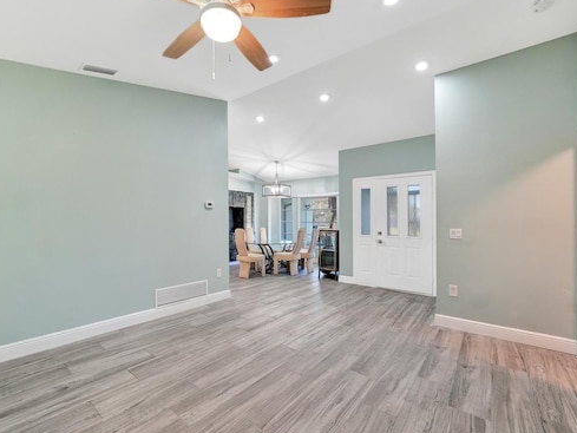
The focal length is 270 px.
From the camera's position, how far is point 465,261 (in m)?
3.19

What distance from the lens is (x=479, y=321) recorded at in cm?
308

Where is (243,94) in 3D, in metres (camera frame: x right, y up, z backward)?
(-0.66, 1.73, -3.89)

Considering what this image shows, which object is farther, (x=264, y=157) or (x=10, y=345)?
(x=264, y=157)

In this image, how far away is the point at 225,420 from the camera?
1.66 metres

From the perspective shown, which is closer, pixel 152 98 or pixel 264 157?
pixel 152 98

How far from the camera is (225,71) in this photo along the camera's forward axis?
10.3ft

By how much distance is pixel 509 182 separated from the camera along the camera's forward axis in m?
2.99

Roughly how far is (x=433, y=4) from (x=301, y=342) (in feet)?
10.5

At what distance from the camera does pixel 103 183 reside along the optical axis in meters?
3.00

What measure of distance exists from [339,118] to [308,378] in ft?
12.5

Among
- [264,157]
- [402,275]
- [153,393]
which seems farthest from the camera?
[264,157]

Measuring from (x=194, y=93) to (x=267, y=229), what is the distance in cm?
619

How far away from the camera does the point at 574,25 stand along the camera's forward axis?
2.66 m

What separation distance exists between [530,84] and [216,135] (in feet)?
12.1

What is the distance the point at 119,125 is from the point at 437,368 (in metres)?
4.13

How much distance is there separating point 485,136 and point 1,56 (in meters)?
4.92

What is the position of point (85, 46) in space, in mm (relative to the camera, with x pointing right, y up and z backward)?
(-1918, 1590, -2464)

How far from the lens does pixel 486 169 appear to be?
309 centimetres

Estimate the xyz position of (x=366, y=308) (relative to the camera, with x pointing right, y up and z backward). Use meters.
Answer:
(1.11, -1.36, -4.00)

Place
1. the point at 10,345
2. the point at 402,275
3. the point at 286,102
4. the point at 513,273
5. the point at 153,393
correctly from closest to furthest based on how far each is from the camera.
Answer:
1. the point at 153,393
2. the point at 10,345
3. the point at 513,273
4. the point at 286,102
5. the point at 402,275

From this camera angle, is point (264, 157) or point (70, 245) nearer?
point (70, 245)

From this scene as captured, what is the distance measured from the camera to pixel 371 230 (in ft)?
18.0
